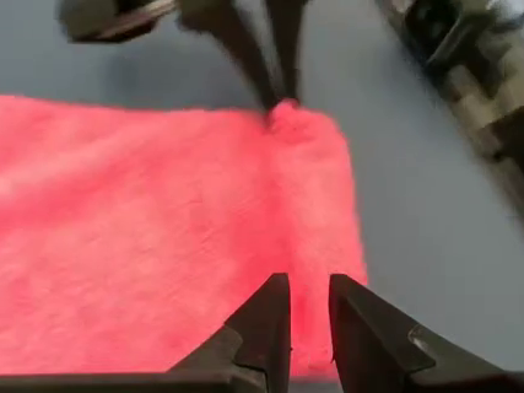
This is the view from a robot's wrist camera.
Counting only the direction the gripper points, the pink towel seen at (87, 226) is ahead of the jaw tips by 78 millimeters.
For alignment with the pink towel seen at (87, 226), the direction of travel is left.
